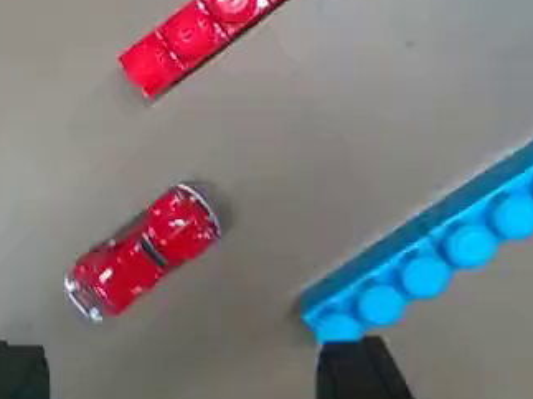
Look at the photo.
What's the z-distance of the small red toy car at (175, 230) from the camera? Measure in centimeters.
Around 40.9 centimeters.
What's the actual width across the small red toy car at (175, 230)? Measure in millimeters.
Around 41 millimeters.
